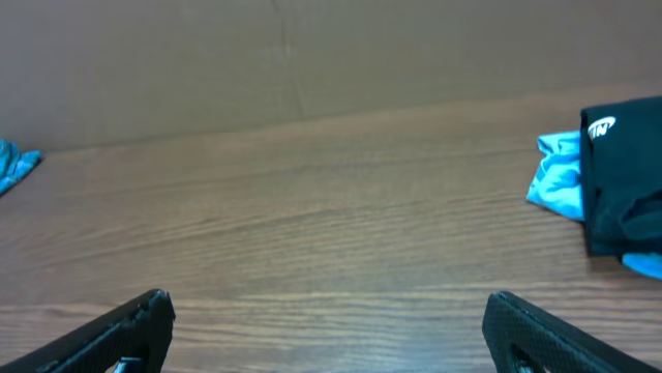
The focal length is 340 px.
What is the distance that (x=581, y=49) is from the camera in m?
0.51

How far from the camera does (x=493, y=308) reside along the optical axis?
91mm

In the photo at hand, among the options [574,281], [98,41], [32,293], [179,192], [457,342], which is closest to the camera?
[457,342]

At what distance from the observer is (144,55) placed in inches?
22.36

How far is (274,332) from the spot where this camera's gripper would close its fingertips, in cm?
23.6

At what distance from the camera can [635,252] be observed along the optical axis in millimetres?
266

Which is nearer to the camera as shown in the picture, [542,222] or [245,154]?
[542,222]

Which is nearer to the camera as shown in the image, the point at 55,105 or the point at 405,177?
the point at 405,177

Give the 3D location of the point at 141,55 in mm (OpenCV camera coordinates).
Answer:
(-319, -221, 568)

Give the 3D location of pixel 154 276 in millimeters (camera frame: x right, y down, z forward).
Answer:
(-198, 104, 381)

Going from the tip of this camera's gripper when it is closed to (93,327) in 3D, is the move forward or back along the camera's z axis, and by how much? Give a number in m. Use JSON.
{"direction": "back", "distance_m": 0.027}

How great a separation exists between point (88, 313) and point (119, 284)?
39 millimetres

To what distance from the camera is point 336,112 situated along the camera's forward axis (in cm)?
61.2

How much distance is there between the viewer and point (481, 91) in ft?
1.86

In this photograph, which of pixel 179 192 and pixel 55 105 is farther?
pixel 55 105

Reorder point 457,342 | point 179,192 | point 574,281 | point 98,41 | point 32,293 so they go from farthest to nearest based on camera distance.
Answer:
point 98,41
point 179,192
point 32,293
point 574,281
point 457,342

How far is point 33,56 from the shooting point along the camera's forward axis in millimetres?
583

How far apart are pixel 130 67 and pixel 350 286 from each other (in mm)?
541

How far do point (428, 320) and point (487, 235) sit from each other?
11.7cm

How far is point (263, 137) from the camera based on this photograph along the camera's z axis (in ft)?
1.96

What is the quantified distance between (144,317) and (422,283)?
10.90 inches

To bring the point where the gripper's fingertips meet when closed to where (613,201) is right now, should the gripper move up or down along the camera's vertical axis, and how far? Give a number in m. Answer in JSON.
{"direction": "up", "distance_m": 0.021}

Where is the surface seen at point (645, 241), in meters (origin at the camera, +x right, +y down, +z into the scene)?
(0.239, 0.043, 0.250)

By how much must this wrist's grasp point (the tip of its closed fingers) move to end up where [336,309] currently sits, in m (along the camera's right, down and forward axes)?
(0.008, 0.080, 0.216)

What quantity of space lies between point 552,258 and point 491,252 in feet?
0.17

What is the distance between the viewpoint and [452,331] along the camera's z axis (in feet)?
0.91

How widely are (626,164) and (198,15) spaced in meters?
0.58
